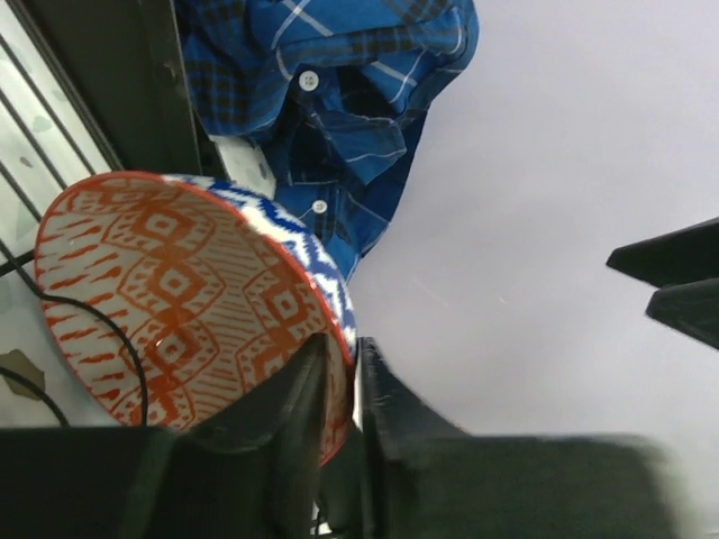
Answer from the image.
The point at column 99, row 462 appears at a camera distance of 3.1 cm.
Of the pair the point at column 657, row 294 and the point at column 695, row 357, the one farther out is the point at column 695, row 357.
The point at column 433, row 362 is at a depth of 55.8 cm.
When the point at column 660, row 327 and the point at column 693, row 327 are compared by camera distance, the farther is the point at column 660, row 327.
